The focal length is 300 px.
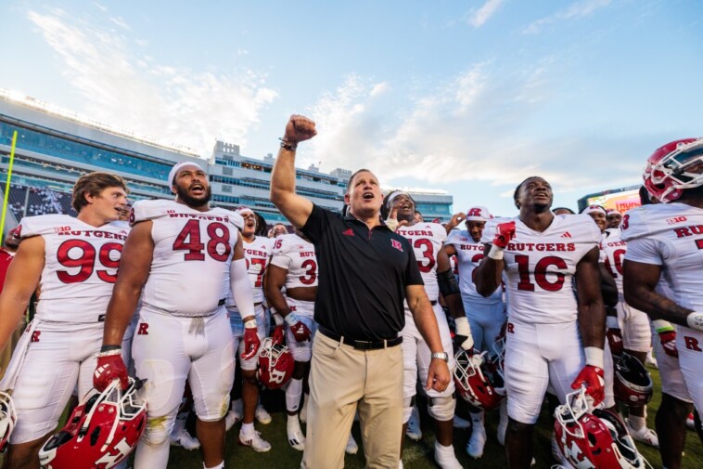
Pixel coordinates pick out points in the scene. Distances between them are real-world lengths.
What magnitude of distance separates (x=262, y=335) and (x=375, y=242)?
281 cm

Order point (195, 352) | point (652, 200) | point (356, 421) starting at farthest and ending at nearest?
point (356, 421)
point (652, 200)
point (195, 352)

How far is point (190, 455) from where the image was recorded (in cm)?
334

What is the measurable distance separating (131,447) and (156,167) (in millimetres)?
62669

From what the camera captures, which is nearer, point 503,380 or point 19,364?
point 19,364

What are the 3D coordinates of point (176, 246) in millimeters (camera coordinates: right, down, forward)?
(-1486, 102, 2584)

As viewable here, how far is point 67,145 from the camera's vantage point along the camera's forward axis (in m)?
44.7

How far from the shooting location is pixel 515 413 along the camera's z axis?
2.58 m

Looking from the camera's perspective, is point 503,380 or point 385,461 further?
point 503,380

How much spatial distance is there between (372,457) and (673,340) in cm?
302

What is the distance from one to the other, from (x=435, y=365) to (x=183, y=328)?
6.62 ft

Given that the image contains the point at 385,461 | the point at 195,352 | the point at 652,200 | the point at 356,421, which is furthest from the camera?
the point at 356,421

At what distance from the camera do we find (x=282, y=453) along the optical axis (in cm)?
341

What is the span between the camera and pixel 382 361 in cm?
213

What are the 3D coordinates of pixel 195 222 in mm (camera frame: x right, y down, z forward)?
(-1399, -108, 2721)

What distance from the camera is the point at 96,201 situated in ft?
9.72

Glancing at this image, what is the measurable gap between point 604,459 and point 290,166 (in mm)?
2829

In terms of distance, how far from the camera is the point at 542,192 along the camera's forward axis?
2.97m

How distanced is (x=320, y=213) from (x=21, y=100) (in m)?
62.8

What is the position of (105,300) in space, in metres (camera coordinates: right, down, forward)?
(-2.21, 0.59, 2.73)

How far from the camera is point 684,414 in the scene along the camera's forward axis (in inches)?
106

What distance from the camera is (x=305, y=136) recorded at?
6.82 ft

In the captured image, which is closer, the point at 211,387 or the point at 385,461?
the point at 385,461
